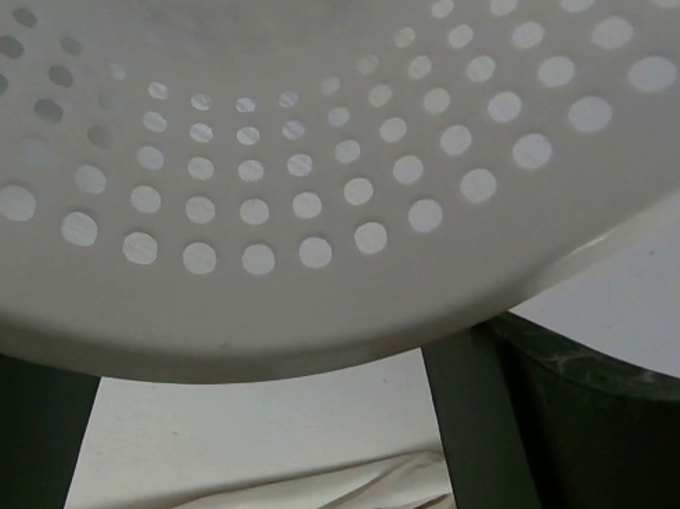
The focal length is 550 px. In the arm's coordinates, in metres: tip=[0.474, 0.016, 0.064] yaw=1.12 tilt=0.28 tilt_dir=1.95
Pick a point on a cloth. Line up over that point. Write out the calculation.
Cloth: at (394, 501)
Where the gripper would land: (242, 179)
Error right in the picture ≈ 0.083 m
Error up in the picture ≈ -0.249 m
Picture right, in the arm's axes = (cos(yaw), sin(yaw)) = (cos(1.12), sin(1.12)) = (0.436, 0.900)
Picture up, in the arm's axes = (-sin(yaw), cos(yaw)) = (-0.900, 0.436)
Move = error right × picture right + error up × picture up = 0.083 × (0.436, 0.900) + (-0.249) × (-0.900, 0.436) = (0.260, -0.034) m
Target = tip + move = (0.474, 0.016) + (0.260, -0.034) = (0.734, -0.018) m
Distance to move = √(0.260² + (-0.034)²) = 0.262 m
Lined up before moving (within 0.02 m)? 0.262 ≥ 0.02, so no
